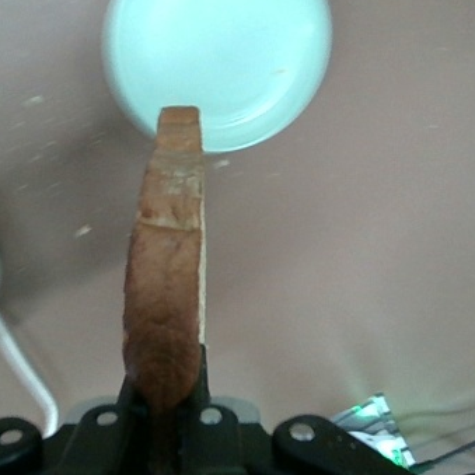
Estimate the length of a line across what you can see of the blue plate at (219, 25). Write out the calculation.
Real size ≈ 20.9 cm
Opposite edges: (111, 2), (326, 68)
Apparent size = √((326 - 111)² + (68 - 2)²) = 225 px
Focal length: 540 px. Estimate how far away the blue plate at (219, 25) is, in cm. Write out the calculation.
Distance = focal length × real size / apparent size = 540 × 20.9 / 225 = 50.2 cm
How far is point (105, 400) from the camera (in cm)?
60.4
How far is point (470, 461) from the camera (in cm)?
78.3
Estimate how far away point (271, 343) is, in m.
0.632
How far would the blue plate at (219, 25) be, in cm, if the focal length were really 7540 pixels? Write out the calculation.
Distance = focal length × real size / apparent size = 7540 × 20.9 / 225 = 700.4 cm
